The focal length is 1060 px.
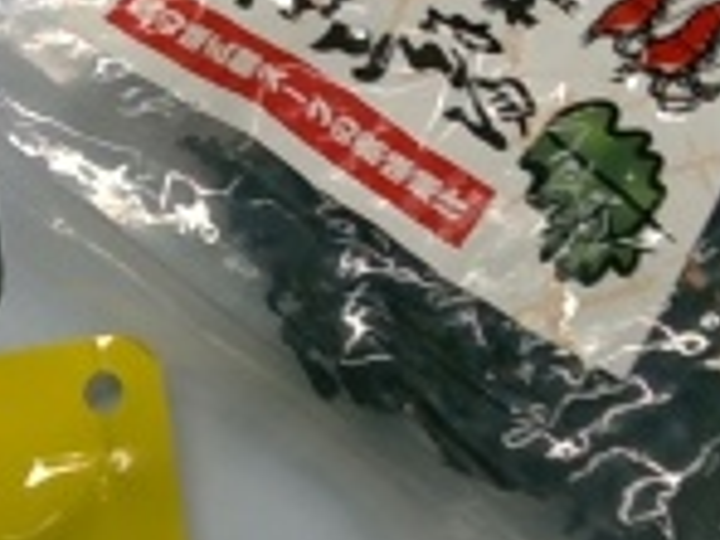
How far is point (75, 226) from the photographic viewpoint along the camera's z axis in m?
0.197

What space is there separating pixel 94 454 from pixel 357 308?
4.9 centimetres

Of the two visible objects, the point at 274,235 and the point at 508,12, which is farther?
the point at 508,12

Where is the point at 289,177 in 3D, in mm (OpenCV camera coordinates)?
(-12, -17, 185)

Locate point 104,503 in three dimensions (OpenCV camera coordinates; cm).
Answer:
(-4.1, 3.7, 17.5)

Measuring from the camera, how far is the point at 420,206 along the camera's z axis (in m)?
0.188

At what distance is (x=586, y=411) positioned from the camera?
0.178 meters

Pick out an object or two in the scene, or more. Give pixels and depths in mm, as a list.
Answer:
- bag (430,55): 197 mm

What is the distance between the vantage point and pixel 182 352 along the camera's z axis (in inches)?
7.62

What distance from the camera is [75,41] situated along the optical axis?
196mm

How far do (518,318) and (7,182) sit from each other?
98mm

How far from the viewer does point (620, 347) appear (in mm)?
182

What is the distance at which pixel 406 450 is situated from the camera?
18.0 centimetres

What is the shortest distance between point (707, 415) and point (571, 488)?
0.027 meters

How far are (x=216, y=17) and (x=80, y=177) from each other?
0.040 metres

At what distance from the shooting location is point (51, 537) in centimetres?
17.1
